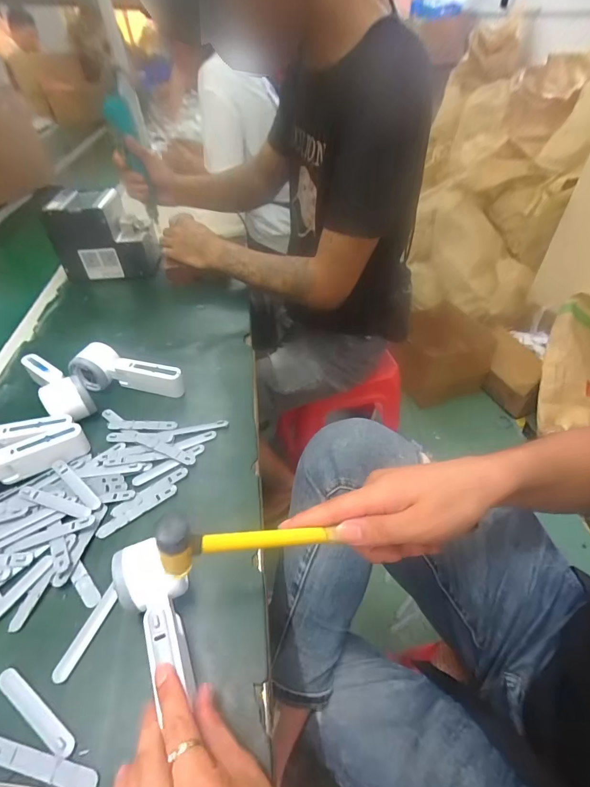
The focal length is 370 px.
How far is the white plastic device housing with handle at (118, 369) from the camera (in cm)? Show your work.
Opposite edges: (68, 366), (182, 375)
Physical size ≈ 17.1 cm
Size in the image = √((182 - 68)² + (375 - 366)²) = 114 px
Depth = focal length × physical size / size in the image = 370 × 17.1 / 114 = 55.5 cm
